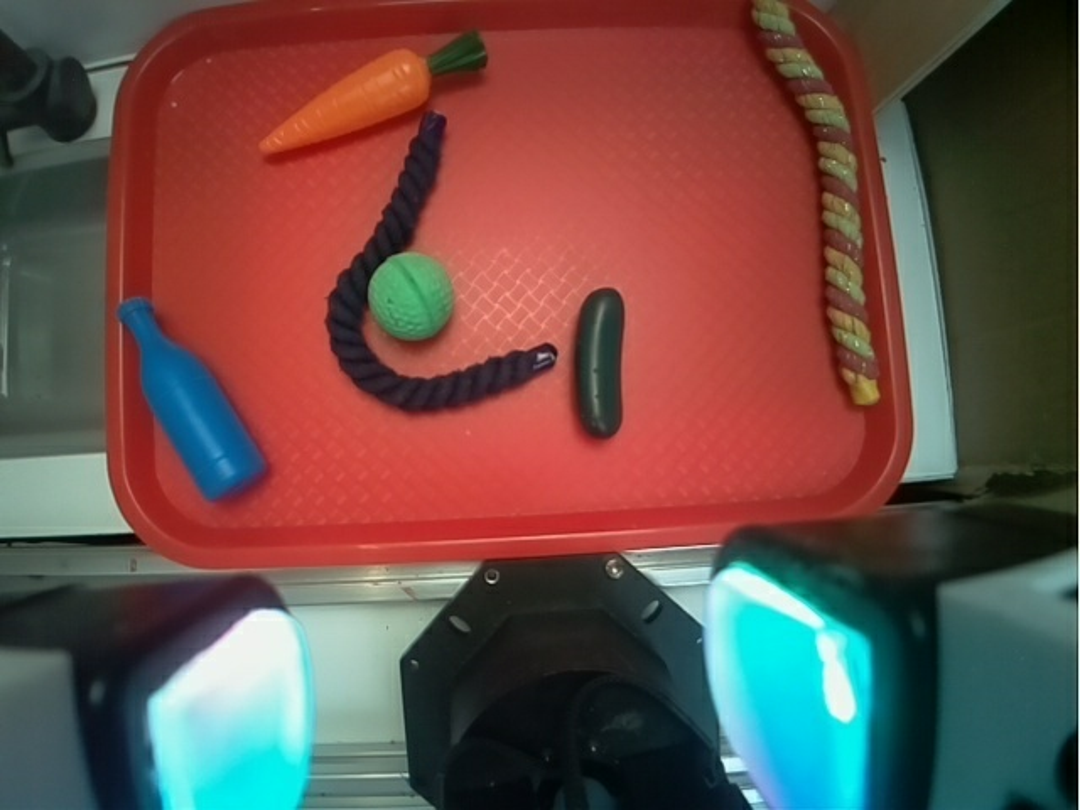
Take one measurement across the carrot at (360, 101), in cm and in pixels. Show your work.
Physical size: about 12.7 cm
Opposite edges: (262, 151), (481, 41)
Apparent size = sqrt((481 - 262)^2 + (151 - 41)^2) = 245 px
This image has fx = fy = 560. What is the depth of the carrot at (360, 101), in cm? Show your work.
Distance = focal length * physical size / apparent size = 560 * 12.7 / 245 = 29.0 cm
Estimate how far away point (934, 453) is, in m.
0.293
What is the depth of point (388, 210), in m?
0.282
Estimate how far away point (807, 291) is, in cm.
29.7
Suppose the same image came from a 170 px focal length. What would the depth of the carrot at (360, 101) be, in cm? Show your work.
Distance = focal length * physical size / apparent size = 170 * 12.7 / 245 = 8.8 cm
